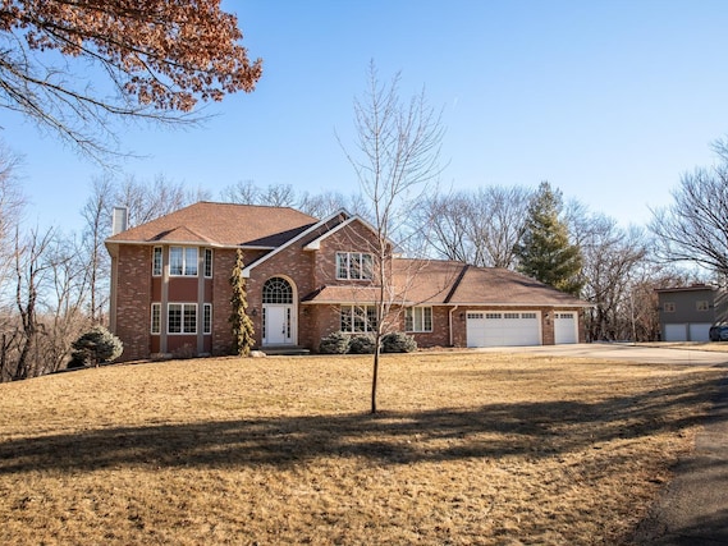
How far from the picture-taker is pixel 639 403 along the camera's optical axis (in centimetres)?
1087

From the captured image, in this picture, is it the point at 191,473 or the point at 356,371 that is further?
the point at 356,371

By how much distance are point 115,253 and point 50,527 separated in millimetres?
21949

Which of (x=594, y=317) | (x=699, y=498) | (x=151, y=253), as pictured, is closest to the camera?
(x=699, y=498)

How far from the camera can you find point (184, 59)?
272 inches

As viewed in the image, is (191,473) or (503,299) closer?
(191,473)

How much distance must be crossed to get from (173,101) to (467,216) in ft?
137

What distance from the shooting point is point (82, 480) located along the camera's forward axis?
6177 millimetres

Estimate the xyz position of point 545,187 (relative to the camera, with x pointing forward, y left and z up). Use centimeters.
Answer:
(4404, -1574, 742)

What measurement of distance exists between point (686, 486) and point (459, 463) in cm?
273

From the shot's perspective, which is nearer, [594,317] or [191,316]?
[191,316]

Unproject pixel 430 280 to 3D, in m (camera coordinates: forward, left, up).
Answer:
(29.71, -3.89, -0.45)

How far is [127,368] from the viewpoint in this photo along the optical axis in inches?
708

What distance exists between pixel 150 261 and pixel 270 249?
572 centimetres

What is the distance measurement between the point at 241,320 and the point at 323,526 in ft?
57.6

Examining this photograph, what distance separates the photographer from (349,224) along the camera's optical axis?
26.3 metres

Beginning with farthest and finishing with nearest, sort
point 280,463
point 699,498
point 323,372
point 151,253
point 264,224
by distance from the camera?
point 264,224 > point 151,253 > point 323,372 > point 280,463 > point 699,498

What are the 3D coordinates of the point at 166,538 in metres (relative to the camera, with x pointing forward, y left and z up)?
(4.82, 1.88, -2.54)

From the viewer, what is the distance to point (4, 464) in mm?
6715

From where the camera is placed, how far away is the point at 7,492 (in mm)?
5805

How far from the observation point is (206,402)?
11103 mm

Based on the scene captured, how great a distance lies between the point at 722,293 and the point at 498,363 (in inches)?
1494

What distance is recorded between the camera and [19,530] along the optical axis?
4935mm
